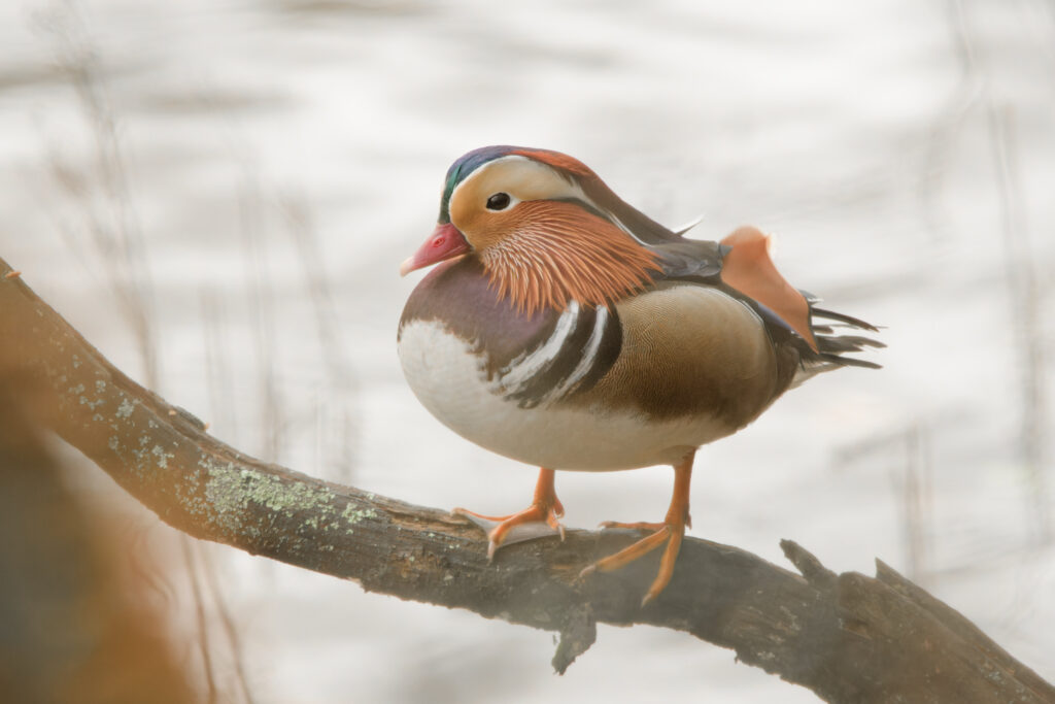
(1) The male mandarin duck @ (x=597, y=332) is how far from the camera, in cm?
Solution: Around 74.4 cm
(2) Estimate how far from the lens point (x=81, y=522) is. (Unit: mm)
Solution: Around 451 mm
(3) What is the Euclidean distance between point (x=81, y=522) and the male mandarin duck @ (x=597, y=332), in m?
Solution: Around 0.353 m
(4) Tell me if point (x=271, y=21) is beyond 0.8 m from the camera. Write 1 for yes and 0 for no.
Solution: 1
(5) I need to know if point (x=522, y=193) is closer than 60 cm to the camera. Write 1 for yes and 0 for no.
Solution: 0
